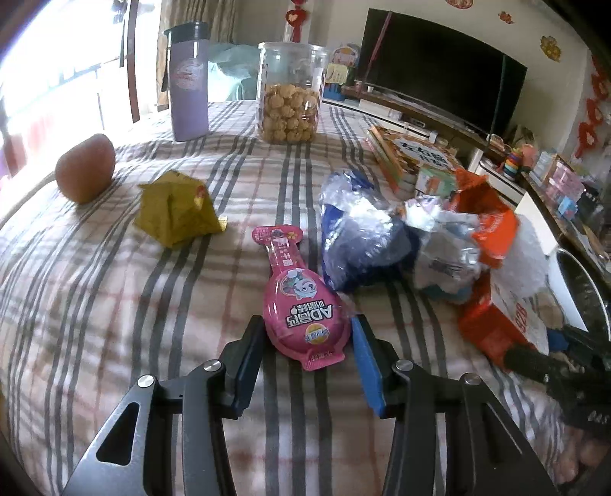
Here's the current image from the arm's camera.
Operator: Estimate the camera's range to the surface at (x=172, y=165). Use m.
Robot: 0.24
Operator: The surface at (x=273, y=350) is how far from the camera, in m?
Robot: 0.12
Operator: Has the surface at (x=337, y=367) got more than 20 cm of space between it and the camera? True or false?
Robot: false
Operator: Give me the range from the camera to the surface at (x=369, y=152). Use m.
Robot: 0.32
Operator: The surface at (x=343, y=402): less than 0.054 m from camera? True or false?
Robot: false
